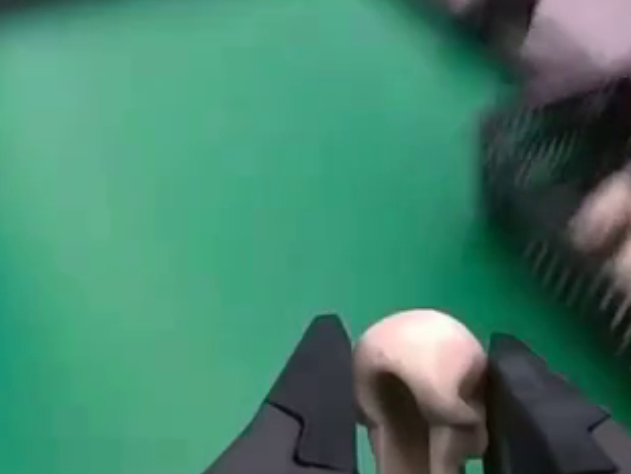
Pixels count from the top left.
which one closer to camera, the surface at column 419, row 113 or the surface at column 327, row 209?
The surface at column 327, row 209.

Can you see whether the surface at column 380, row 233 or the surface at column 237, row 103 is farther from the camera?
The surface at column 237, row 103.

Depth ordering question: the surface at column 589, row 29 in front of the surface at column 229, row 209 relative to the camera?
No.

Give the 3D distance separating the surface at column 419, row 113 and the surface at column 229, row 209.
122 mm.

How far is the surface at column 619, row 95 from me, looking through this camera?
310 mm.

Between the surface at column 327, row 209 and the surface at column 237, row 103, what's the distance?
88 mm.

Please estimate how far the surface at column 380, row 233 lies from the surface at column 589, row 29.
2002 mm.

